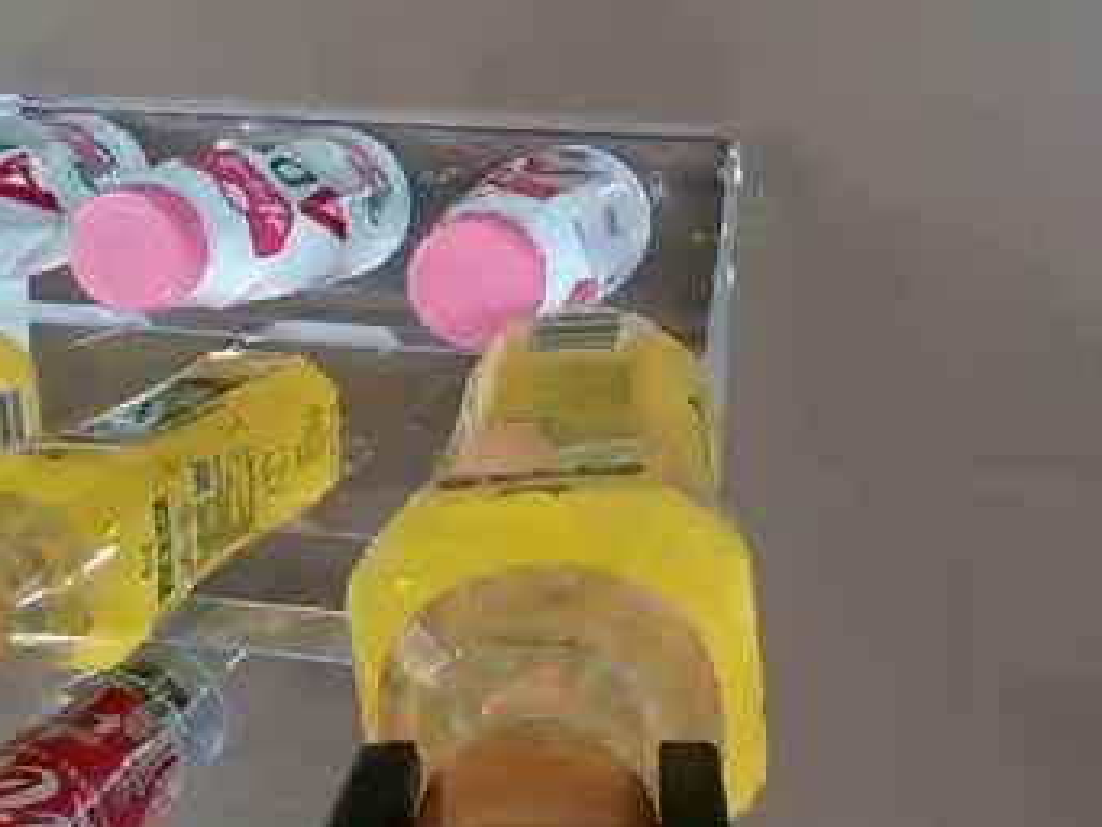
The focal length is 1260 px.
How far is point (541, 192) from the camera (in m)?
0.413
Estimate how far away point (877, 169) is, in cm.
54.0
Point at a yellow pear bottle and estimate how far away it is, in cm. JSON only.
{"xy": [557, 596], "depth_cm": 16.8}
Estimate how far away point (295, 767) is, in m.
0.640
